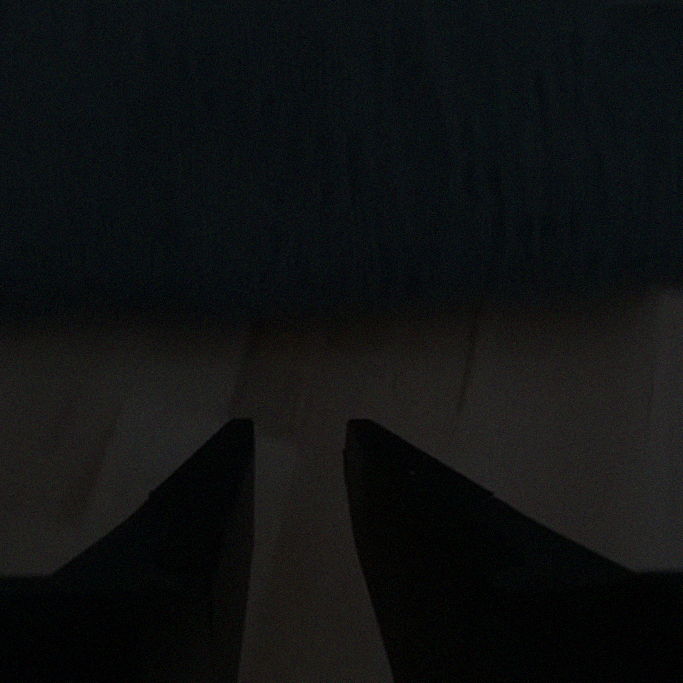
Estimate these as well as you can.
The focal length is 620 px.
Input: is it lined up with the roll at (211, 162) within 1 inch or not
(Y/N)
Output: N
